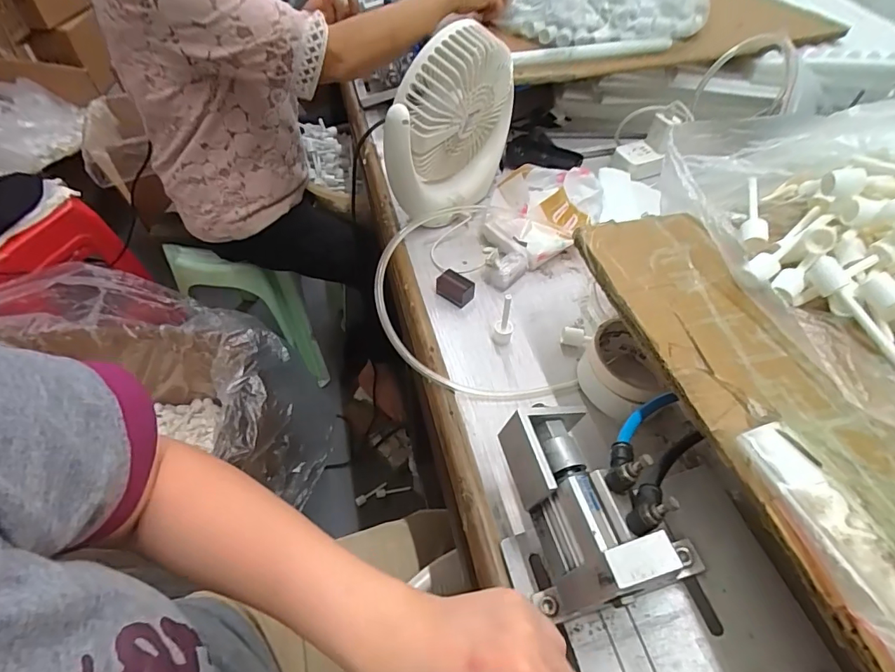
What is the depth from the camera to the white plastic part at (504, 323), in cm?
46.7
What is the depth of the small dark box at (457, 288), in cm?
52.8
